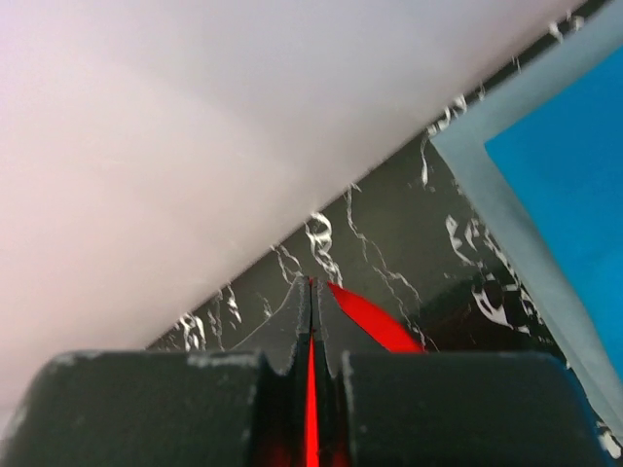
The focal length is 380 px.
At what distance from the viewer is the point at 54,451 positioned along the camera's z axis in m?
0.029

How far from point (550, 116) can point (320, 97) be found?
119 millimetres

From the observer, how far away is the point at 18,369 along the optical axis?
16.12 inches

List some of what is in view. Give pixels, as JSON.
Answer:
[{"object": "red strip", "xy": [375, 320]}]

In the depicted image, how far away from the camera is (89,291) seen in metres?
0.320

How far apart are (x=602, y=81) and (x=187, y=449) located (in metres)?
0.211

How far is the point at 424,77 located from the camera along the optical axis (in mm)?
239

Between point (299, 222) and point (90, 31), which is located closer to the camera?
point (90, 31)

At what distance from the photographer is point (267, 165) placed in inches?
10.24

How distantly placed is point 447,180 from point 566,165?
9.9 centimetres

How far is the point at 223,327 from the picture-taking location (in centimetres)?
40.8

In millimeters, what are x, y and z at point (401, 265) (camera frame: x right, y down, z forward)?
(65, 21, 286)

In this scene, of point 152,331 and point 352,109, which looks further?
point 152,331

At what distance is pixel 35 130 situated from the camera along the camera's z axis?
0.561 feet

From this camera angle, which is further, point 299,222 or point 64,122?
point 299,222

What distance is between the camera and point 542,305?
0.198m

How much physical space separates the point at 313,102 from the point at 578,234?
0.500 feet

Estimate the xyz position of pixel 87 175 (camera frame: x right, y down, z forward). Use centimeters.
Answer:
(-12.5, -3.4, 20.6)
